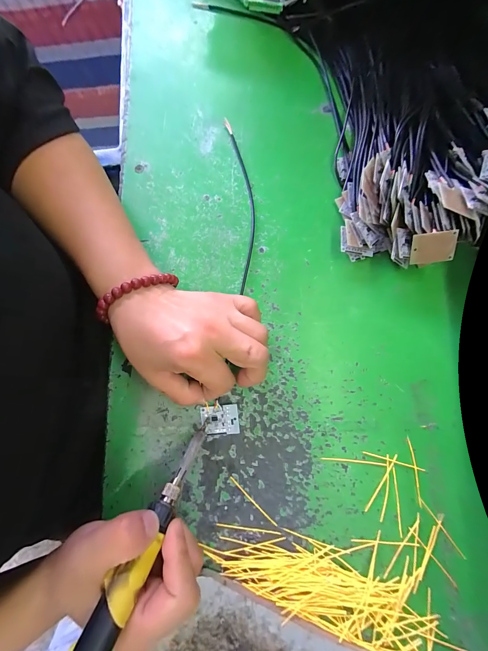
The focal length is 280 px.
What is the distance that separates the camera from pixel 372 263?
10.39 inches

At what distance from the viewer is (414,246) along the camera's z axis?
234 millimetres

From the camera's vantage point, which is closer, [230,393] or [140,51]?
[230,393]

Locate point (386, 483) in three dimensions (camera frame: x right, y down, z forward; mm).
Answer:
(118, 131, 233)

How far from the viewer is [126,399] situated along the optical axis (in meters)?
0.25

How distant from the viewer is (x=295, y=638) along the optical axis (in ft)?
0.69

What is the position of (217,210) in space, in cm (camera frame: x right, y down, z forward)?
(-2.6, -11.4, 27.8)

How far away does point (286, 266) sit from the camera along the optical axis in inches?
10.50

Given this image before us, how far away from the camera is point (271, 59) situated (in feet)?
1.01

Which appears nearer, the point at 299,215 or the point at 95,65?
the point at 299,215

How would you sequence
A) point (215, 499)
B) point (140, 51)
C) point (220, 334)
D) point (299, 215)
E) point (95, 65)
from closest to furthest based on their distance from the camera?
point (220, 334) → point (215, 499) → point (299, 215) → point (140, 51) → point (95, 65)

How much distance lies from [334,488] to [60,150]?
35.4cm

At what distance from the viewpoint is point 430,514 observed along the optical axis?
0.23 meters

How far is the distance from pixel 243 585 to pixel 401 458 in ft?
0.54

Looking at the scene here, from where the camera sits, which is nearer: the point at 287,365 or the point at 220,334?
the point at 220,334

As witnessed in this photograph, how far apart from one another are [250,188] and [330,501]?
29.3 cm

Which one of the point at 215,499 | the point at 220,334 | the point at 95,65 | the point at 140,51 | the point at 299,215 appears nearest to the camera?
the point at 220,334

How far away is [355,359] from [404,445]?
0.263 feet

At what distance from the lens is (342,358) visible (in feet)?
0.83

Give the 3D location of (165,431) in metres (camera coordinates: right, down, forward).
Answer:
(-0.069, 0.093, 0.245)

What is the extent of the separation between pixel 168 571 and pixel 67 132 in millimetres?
328

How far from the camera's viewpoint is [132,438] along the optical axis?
24.5 centimetres

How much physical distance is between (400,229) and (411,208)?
0.02 meters
